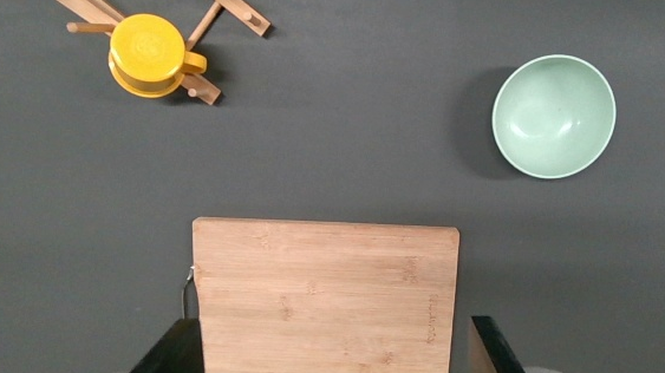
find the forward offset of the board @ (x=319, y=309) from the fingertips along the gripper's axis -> The board @ (x=319, y=309) is 40.6 centimetres ahead.
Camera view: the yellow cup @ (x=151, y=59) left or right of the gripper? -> Easy: left.
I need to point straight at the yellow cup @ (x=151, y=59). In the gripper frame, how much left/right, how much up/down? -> It's 19.8 centimetres to the left and 14.8 centimetres up.
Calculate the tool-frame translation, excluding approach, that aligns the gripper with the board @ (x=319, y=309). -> To center the board @ (x=319, y=309) on the tool axis, the gripper moves 5.0 centimetres to the left and 14.7 centimetres down.
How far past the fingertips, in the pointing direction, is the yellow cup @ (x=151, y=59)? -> 29.1 centimetres.
